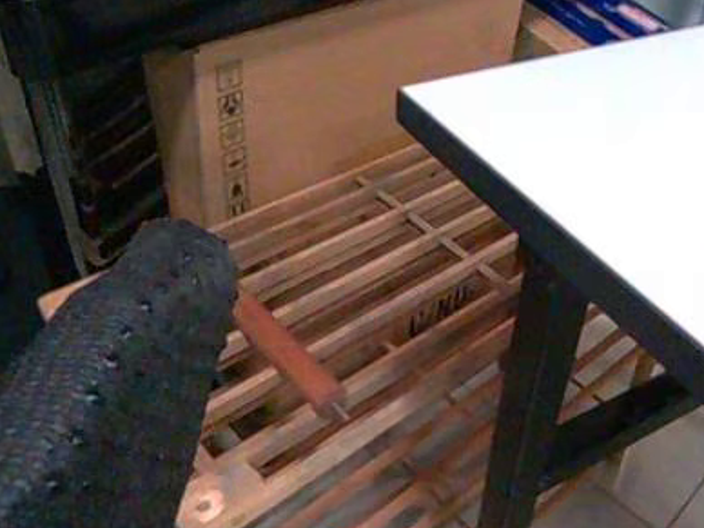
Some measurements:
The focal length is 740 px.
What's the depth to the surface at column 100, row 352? Looks like 7.1 centimetres.
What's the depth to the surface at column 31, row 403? Looks like 6.6 centimetres.
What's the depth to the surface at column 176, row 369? Looks like 8.3 centimetres.
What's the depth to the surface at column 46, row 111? Looks like 52.3 centimetres.
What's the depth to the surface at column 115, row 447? Looks like 7.0 centimetres.
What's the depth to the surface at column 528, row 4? Looks like 93.8 centimetres.
